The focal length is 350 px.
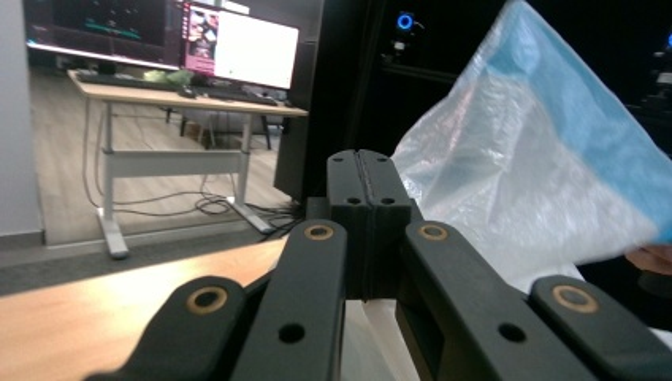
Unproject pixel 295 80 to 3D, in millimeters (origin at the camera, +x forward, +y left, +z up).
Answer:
(1986, 232, 636)

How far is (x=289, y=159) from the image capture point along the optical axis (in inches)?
85.68

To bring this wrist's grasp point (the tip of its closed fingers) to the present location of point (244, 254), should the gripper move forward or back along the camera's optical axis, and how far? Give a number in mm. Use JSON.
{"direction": "forward", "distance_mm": 508}

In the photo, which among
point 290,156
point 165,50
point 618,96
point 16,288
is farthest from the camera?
point 290,156

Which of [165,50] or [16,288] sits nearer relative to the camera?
[16,288]

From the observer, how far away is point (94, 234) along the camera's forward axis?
5.429 ft

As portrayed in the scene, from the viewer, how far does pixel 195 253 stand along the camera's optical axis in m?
1.690

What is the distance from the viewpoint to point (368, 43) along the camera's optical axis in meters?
1.580

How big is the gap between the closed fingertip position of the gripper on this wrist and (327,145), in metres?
1.804

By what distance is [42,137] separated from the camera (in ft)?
9.000

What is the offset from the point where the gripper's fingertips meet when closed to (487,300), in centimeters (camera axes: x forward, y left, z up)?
(-4.8, -2.2, -2.4)

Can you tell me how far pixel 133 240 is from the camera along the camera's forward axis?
1683mm

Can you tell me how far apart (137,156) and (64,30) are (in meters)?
0.598

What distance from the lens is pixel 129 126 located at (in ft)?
11.754

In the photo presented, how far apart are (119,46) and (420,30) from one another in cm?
133.6

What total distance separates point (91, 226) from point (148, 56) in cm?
88.8

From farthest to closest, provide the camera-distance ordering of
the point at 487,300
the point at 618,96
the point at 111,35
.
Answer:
the point at 111,35, the point at 618,96, the point at 487,300

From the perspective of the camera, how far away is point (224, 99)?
65.86 inches

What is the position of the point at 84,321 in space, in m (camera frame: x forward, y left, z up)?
(0.406, 0.299, -0.156)

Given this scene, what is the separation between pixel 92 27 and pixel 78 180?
1142mm

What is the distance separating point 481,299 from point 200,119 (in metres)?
3.454

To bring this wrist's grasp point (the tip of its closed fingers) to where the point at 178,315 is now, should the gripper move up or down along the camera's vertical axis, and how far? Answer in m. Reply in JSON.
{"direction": "down", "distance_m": 0.026}

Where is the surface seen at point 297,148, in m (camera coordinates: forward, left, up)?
(2.029, 0.227, 0.247)

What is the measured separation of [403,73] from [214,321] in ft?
5.207

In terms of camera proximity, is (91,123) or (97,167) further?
(91,123)

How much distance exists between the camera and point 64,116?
11.181 feet

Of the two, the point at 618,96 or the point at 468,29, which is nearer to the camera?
the point at 618,96
